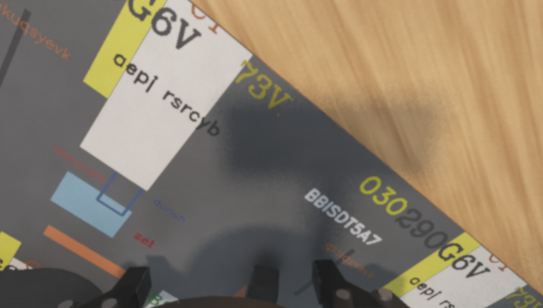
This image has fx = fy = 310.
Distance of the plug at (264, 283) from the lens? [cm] 13.4cm
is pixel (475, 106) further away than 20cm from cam No
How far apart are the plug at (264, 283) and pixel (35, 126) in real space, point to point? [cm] 11.3cm
